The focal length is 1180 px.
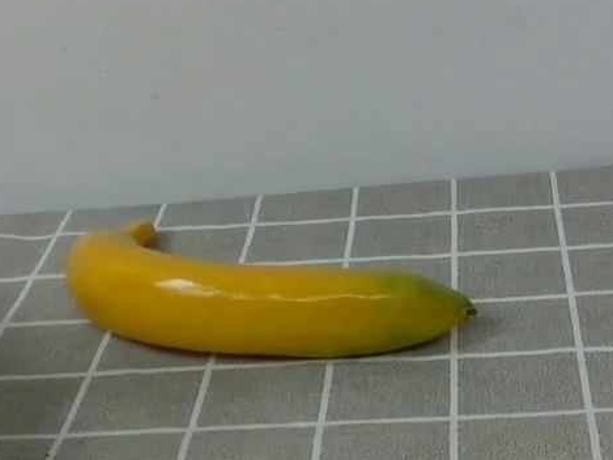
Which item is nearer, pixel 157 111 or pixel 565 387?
pixel 565 387

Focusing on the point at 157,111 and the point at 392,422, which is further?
the point at 157,111

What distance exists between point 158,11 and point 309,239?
12.3 centimetres

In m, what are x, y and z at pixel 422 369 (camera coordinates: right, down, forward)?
(0.043, 0.051, 0.432)

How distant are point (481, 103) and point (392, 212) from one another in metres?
0.07

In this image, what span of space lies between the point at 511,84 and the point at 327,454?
9.25 inches

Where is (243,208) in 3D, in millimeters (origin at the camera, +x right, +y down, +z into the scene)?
(-30, -10, 569)

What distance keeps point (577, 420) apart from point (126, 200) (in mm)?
286

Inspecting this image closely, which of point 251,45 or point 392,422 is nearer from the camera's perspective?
point 392,422

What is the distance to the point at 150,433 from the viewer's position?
411mm

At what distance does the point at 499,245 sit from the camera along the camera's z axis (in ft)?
1.69

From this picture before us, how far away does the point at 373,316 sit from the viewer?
0.43 meters

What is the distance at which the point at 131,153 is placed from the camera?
58.8 cm

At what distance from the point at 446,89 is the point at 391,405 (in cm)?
19.7

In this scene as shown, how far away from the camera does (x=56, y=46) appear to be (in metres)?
0.56

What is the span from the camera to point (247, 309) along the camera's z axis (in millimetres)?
434

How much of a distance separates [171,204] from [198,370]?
15.5cm

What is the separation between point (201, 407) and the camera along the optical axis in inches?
16.58

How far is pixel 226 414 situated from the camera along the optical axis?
16.40 inches

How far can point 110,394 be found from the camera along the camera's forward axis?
435mm

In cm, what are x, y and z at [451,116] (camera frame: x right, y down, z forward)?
(6.9, -5.4, 56.6)
